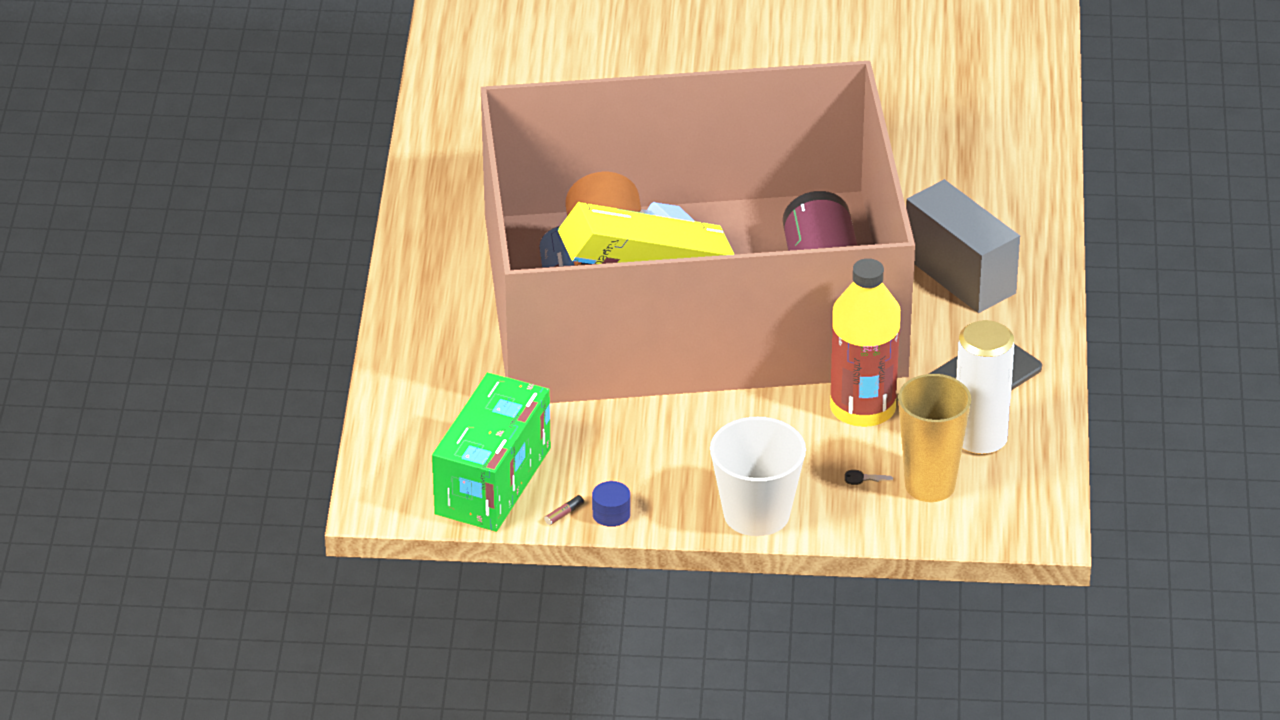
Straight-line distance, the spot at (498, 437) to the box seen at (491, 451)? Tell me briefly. Straight line: 2 cm.
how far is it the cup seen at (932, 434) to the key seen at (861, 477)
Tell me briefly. Looks like 12 cm.
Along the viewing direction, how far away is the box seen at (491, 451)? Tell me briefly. Depth: 428 cm.
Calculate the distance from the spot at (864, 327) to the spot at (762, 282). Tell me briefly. Close to 11 cm.
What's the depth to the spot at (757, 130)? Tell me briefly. It's 463 cm away.
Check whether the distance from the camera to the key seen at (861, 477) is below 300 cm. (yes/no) No.
